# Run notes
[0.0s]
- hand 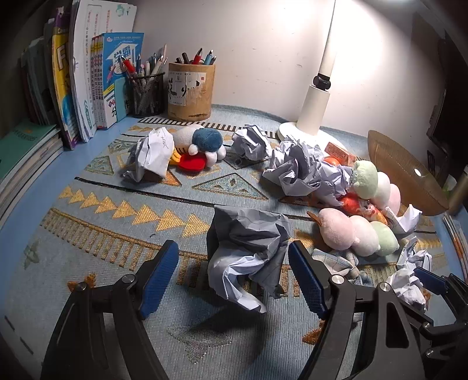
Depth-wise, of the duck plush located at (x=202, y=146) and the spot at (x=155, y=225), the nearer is the spot at (x=155, y=225).
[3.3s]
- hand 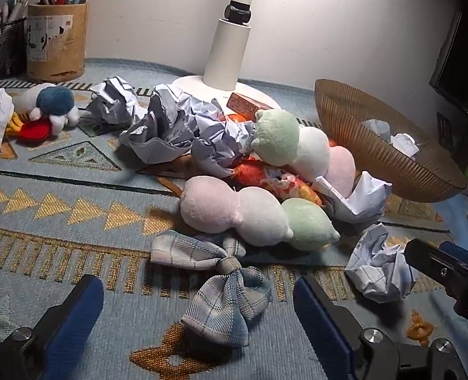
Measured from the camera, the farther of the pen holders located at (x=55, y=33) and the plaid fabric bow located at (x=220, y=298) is the pen holders.
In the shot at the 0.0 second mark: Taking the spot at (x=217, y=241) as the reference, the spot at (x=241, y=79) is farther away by 235 mm.
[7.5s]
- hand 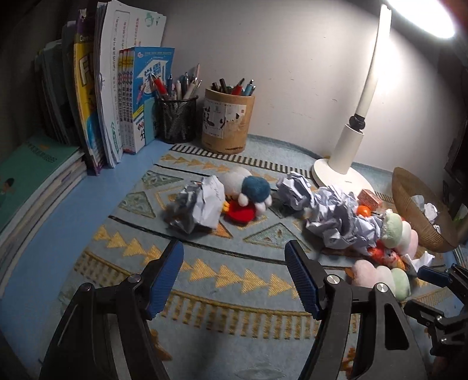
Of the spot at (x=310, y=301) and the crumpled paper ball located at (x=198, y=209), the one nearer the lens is the spot at (x=310, y=301).
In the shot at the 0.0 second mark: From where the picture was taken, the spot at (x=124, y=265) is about 123 mm away.
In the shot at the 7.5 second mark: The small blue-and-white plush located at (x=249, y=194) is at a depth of 224 mm.
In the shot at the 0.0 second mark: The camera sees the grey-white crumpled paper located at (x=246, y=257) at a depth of 93 mm.
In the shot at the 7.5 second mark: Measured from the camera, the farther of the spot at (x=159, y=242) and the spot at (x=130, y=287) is the spot at (x=159, y=242).
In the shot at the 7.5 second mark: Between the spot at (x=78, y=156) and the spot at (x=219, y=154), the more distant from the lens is the spot at (x=219, y=154).
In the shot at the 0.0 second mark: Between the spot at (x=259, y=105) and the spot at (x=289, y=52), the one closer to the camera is the spot at (x=289, y=52).
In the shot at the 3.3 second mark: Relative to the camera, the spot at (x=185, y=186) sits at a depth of 185 mm.
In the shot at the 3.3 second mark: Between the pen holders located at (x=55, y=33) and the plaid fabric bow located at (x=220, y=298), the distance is 378 mm.
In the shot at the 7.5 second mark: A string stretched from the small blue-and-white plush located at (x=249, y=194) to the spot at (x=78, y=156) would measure 283 mm.
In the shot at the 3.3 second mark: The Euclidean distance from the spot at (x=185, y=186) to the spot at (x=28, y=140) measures 171 mm.
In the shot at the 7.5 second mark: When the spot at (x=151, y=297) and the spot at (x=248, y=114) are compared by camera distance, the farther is the spot at (x=248, y=114).
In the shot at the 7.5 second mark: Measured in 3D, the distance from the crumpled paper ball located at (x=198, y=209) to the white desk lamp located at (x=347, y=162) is 317 mm.
